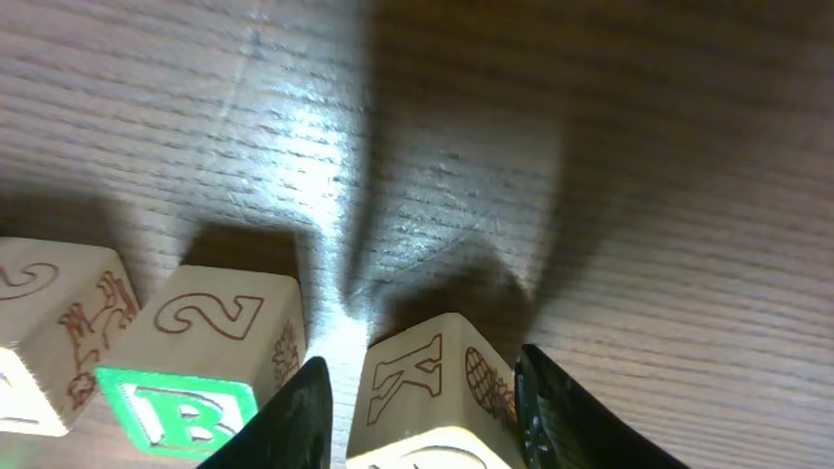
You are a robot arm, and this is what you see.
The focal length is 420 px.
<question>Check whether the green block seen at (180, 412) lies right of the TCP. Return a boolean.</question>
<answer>false</answer>
